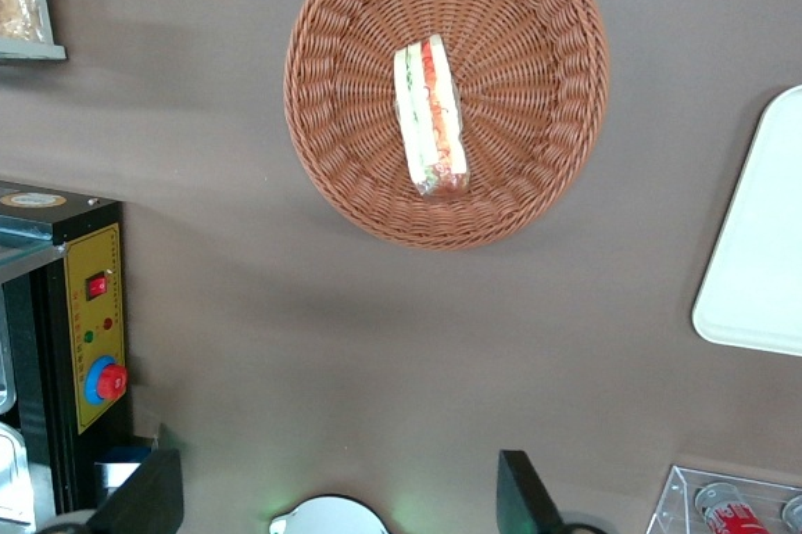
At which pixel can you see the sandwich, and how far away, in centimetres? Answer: [430, 115], 45.1 cm
